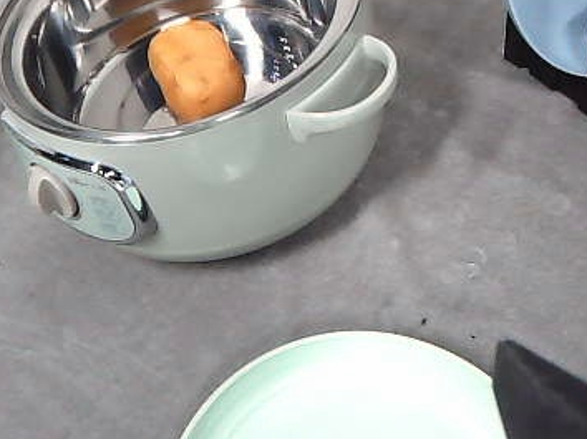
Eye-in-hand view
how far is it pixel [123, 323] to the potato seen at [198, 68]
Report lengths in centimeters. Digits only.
17.1

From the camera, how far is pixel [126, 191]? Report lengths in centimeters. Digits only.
41.2

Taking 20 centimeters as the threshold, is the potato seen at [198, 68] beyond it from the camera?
Yes.

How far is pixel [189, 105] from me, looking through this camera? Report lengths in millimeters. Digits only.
476

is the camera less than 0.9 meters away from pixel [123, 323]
Yes.

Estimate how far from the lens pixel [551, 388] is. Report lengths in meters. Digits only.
0.111

